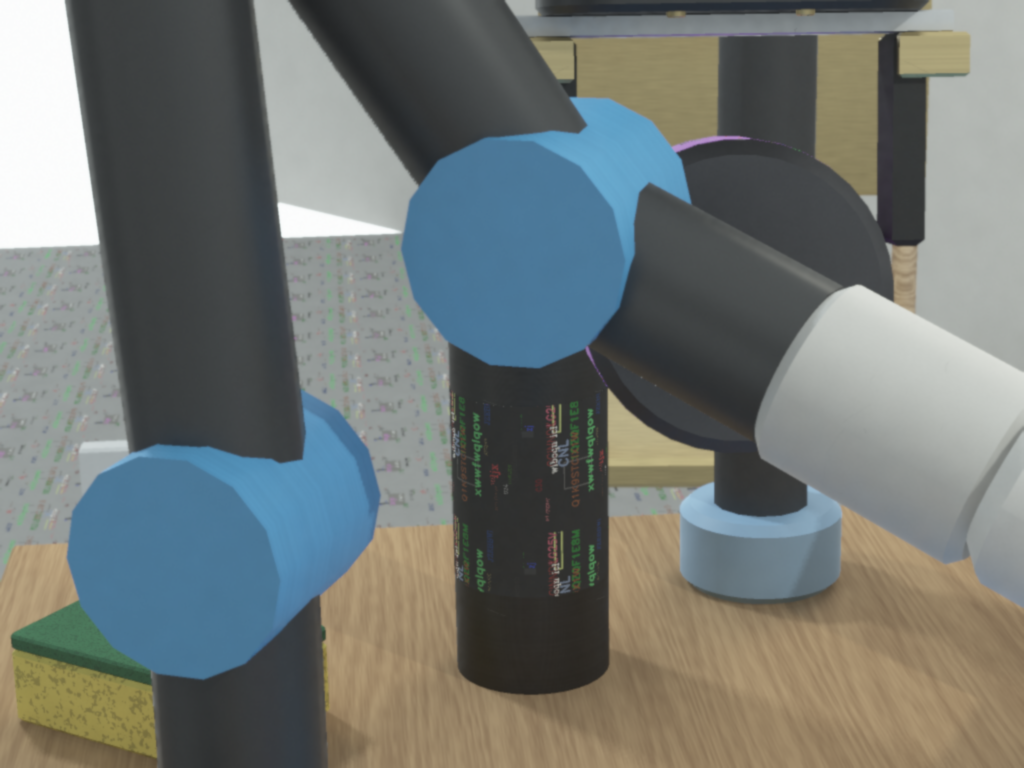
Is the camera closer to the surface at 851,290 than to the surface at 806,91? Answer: yep
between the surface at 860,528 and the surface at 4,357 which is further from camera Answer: Of the surface at 860,528 and the surface at 4,357, the one sitting further away is the surface at 4,357.
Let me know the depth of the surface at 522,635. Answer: The surface at 522,635 lies at roughly 0.829 m from the camera.
